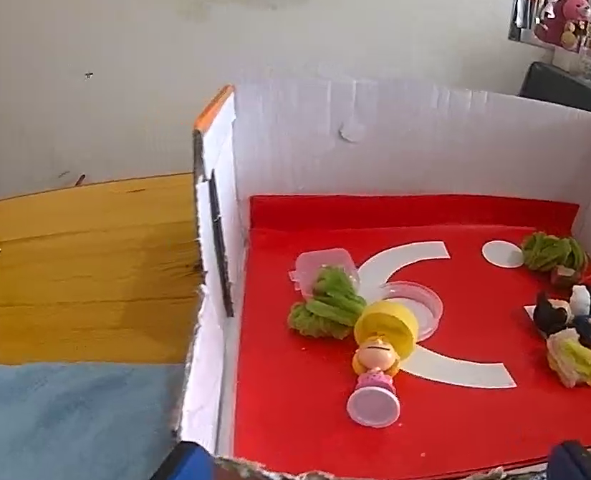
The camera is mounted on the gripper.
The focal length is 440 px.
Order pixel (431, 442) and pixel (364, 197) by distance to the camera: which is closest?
pixel (431, 442)
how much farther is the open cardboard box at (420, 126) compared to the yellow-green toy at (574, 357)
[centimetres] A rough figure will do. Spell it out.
ten centimetres
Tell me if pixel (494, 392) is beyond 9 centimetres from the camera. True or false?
true
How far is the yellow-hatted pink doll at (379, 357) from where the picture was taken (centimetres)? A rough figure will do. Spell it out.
nineteen centimetres
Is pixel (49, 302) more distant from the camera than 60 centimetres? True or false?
false
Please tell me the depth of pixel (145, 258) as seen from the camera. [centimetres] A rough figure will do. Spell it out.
thirty-one centimetres
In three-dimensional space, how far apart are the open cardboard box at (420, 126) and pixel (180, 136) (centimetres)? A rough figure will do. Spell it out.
one hundred twelve centimetres
